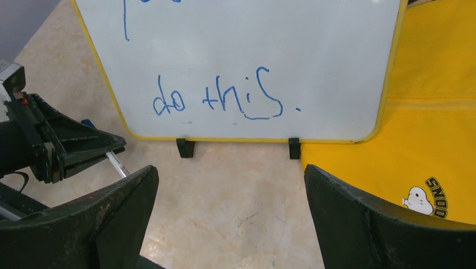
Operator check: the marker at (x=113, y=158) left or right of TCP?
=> Left.
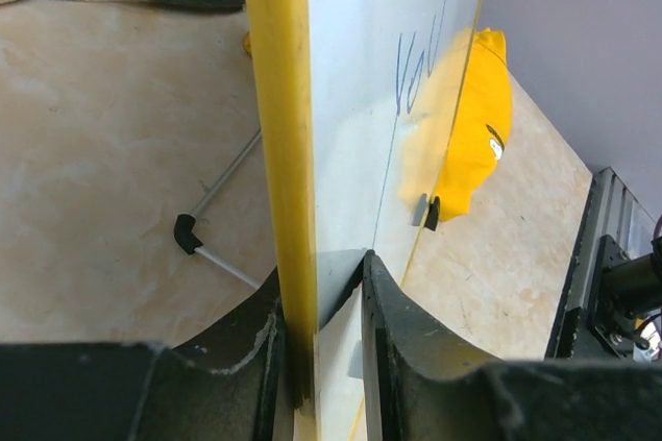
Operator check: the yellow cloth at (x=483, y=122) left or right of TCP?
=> Right.
